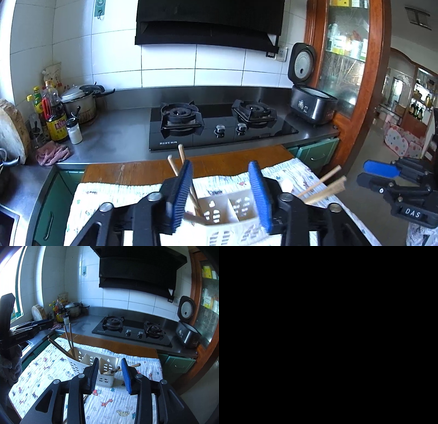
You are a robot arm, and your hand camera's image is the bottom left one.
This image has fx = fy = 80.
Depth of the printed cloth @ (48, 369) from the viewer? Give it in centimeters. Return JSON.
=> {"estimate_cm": 36.5}
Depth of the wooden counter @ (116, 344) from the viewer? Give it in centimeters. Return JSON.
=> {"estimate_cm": 59.6}
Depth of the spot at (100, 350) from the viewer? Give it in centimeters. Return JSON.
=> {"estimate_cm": 51.9}
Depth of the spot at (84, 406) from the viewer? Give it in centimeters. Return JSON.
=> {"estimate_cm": 24.4}
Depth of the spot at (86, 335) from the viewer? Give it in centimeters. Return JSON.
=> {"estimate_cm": 69.5}
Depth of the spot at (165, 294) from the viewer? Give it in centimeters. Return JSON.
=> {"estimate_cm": 69.9}
